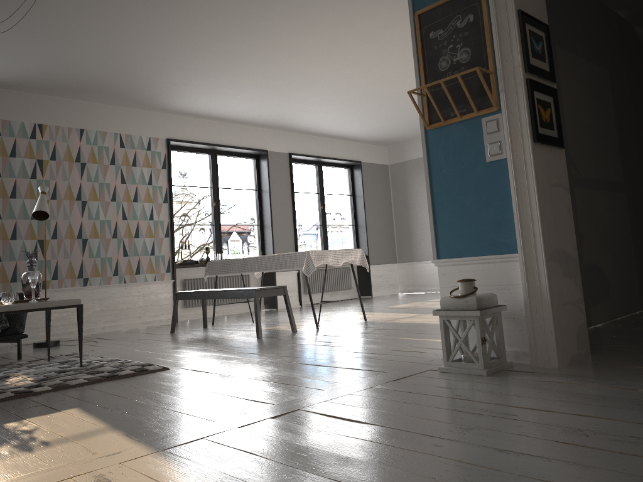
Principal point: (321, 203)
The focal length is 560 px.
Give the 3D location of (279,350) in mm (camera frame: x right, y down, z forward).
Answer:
(-319, 1128, 4247)

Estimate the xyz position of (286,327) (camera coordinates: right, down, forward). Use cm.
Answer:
(-37, 133, 591)

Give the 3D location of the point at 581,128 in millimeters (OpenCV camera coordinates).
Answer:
(2178, -620, 4650)

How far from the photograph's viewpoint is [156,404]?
2689mm

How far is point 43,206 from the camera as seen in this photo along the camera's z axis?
575 cm

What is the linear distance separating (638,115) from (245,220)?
139ft

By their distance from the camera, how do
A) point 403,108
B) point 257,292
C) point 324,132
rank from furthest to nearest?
point 324,132, point 403,108, point 257,292

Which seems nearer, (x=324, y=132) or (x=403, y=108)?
(x=403, y=108)

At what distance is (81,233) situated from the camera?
7.01 m

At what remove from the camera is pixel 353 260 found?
19.8ft

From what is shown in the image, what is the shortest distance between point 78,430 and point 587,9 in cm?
526

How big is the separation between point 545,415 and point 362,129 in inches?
320

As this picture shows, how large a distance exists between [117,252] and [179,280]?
117 cm

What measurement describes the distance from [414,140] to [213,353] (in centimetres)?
755

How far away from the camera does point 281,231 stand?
30.4ft

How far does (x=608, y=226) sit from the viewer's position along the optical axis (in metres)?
4.76

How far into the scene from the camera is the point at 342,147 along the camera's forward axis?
10.6 metres

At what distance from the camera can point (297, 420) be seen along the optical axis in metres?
2.22

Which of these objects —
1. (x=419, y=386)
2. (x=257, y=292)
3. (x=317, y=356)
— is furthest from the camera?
(x=257, y=292)

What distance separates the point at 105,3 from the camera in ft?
15.7

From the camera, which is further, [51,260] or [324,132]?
[324,132]

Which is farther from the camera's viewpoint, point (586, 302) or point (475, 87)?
point (586, 302)

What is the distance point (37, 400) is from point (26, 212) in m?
4.21
